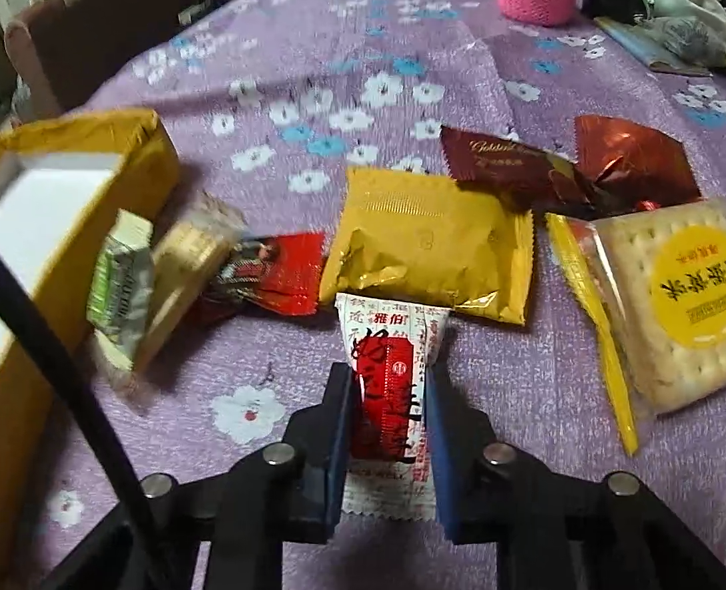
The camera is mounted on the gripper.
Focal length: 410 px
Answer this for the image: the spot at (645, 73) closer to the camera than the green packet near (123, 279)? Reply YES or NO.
NO
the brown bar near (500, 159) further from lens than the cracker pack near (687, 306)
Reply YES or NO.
YES
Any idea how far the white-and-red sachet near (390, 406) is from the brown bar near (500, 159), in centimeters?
10.2cm
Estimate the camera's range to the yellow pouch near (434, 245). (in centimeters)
13.2cm
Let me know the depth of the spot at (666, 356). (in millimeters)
100mm
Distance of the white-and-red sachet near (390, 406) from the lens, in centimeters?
11.9cm
